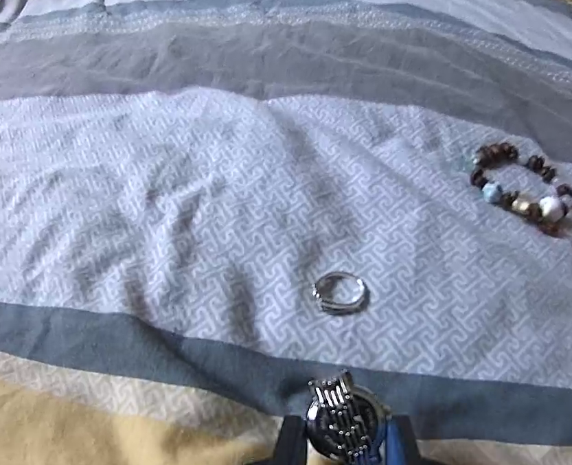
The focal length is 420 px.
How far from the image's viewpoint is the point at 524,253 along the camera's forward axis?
0.179m

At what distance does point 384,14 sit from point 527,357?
1.227 feet

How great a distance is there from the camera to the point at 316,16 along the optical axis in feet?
1.252

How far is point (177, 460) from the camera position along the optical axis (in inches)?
4.57

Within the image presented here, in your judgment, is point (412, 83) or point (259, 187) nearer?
point (259, 187)

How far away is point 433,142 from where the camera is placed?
23.6cm

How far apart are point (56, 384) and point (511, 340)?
0.178 meters

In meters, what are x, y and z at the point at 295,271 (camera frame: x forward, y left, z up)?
(0.167, -0.004, -0.015)

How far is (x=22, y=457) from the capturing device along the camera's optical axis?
11.5cm

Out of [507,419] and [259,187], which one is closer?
[507,419]

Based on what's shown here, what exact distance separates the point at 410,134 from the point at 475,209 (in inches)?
2.60

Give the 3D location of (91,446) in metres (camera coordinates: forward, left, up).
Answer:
(0.120, 0.069, -0.068)

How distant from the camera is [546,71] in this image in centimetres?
34.7

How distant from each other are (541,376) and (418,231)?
8.2 cm

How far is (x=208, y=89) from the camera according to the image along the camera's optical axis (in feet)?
0.885

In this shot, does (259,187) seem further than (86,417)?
Yes

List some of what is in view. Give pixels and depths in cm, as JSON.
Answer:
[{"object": "watch", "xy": [346, 426], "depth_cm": 10.7}, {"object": "bed", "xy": [78, 199], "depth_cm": 19.9}]

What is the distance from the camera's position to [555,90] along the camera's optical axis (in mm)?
316
